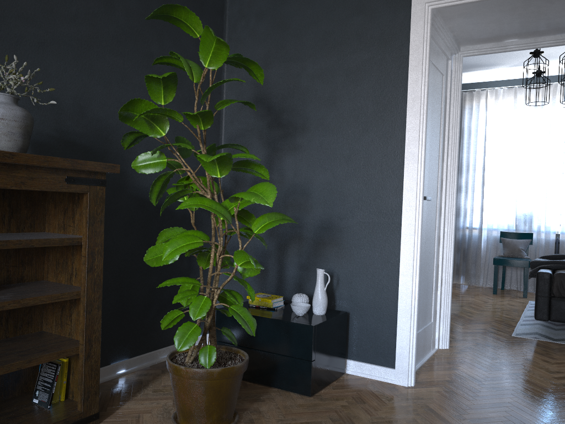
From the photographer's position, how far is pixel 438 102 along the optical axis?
3387 mm

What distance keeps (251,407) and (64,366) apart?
0.91 m

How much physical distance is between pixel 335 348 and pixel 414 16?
1.96m

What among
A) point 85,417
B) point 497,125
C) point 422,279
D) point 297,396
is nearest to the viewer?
point 85,417

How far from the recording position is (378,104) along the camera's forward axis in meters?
2.95

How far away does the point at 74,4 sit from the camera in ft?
8.11

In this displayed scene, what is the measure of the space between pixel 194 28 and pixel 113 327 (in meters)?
1.67

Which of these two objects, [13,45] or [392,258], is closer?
[13,45]

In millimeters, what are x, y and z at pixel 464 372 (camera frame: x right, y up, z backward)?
(1163, -975, -3128)

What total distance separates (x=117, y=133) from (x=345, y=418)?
194cm

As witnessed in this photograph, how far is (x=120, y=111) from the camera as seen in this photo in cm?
206

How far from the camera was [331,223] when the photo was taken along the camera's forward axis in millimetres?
3111

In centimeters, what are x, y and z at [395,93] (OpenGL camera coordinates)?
(67, 75, -290)

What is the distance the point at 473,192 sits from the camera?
22.8 ft

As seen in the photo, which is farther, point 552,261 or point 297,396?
point 552,261

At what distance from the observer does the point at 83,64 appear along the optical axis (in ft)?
8.31

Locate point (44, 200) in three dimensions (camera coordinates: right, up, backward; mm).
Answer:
(-1135, 94, -2333)

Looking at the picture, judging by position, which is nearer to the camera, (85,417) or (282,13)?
(85,417)

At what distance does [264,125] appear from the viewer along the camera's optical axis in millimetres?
3369

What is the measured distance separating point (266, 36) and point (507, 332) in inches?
125

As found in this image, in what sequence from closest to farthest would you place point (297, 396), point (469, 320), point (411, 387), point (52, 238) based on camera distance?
point (52, 238)
point (297, 396)
point (411, 387)
point (469, 320)

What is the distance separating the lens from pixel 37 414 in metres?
2.08

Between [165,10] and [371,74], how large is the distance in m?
1.32
